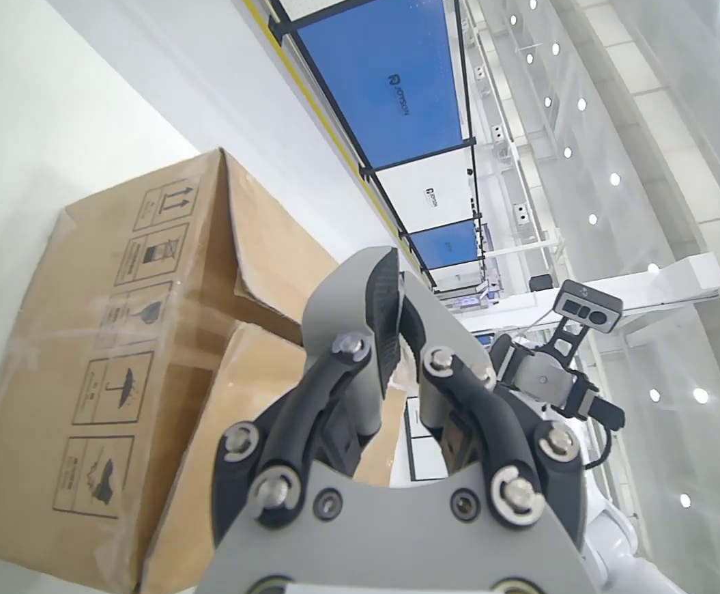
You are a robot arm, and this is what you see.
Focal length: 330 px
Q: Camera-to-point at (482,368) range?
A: about 90mm
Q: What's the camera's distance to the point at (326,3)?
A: about 1834mm
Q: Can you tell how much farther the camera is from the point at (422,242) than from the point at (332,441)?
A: about 4770mm
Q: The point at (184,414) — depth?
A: about 167mm
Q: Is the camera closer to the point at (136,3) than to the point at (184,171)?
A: nope
